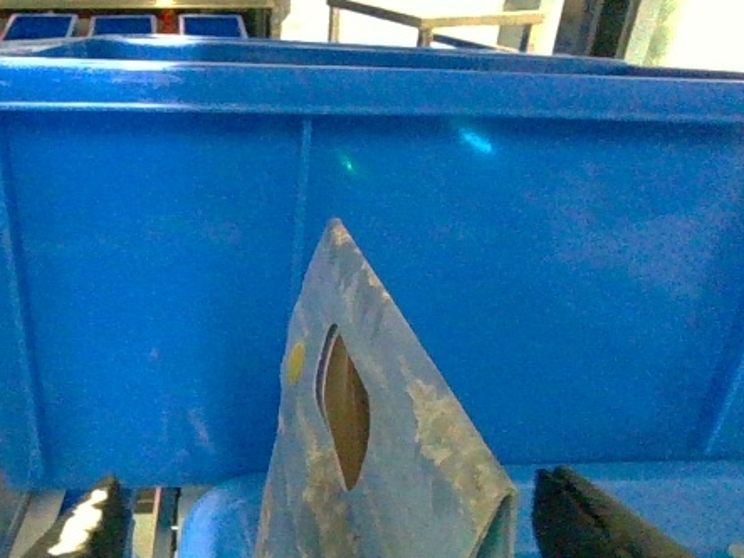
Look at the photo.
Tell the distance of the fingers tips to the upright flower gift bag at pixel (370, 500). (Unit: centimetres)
Around 2 cm, I'd say.
